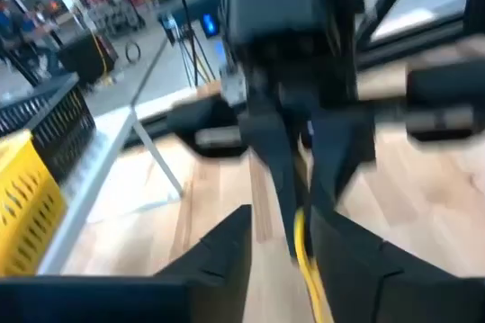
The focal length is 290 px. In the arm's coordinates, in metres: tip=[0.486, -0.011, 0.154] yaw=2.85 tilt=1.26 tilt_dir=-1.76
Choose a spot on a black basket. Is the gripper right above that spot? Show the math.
Black basket: pixel (50, 112)
Going straight down, the gripper lands: below the picture
Offset right in the picture ≈ -0.192 m
Offset up in the picture ≈ 0.152 m
Picture right, in the arm's axes = (cos(yaw), sin(yaw)) = (cos(2.85), sin(2.85)) = (-0.958, 0.287)
Picture up, in the arm's axes = (-sin(yaw), cos(yaw)) = (-0.287, -0.958)
Move = offset right × picture right + offset up × picture up = -0.192 × (-0.958, 0.287) + 0.152 × (-0.287, -0.958) = (0.140, -0.201) m
Goal = tip + move = (0.486, -0.011) + (0.140, -0.201) = (0.626, -0.212) m
Distance to move = √(0.140² + (-0.201)²) = 0.245 m
Lined up (within 0.02 m)? 0.245 ≥ 0.02, so no
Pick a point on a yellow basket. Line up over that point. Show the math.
Yellow basket: pixel (14, 200)
Going straight down, the gripper lands: below the picture
Offset right in the picture ≈ -0.158 m
Offset up in the picture ≈ 0.047 m
Picture right, in the arm's axes = (cos(yaw), sin(yaw)) = (cos(2.85), sin(2.85)) = (-0.958, 0.287)
Picture up, in the arm's axes = (-sin(yaw), cos(yaw)) = (-0.287, -0.958)
Move = offset right × picture right + offset up × picture up = -0.158 × (-0.958, 0.287) + 0.047 × (-0.287, -0.958) = (0.138, -0.090) m
Goal = tip + move = (0.486, -0.011) + (0.138, -0.090) = (0.624, -0.101) m
Distance to move = √(0.138² + (-0.090)²) = 0.165 m
Lined up already (within 0.02 m)? 0.165 ≥ 0.02, so no
